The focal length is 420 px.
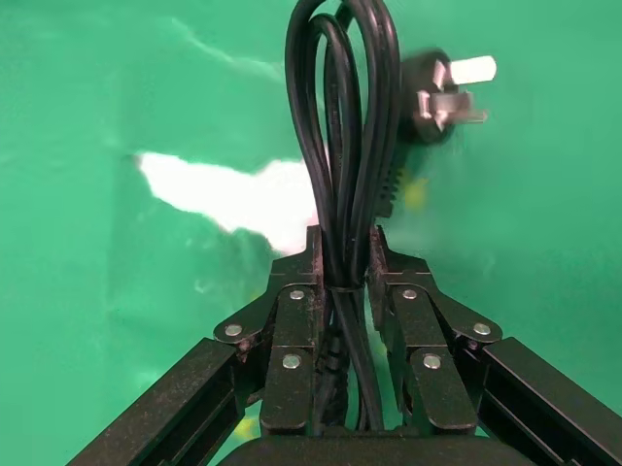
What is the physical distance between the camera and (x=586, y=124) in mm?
216

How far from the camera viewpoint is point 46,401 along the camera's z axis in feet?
0.847

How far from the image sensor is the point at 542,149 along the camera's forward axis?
0.219 m

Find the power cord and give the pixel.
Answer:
(342, 126)

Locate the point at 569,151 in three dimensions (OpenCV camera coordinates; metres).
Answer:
(0.135, -0.042, 0.217)

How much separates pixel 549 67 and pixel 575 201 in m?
0.072

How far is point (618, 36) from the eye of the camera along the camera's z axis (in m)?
0.214

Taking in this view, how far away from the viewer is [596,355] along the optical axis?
0.215m

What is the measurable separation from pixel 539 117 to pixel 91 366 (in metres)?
0.290

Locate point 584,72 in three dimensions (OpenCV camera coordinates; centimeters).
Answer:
(14.3, -8.4, 21.6)

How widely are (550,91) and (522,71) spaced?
0.72 inches

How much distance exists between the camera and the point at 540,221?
0.220 meters

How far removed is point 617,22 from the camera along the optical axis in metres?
0.215

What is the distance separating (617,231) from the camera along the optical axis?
0.214m

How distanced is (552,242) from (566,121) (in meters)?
0.064
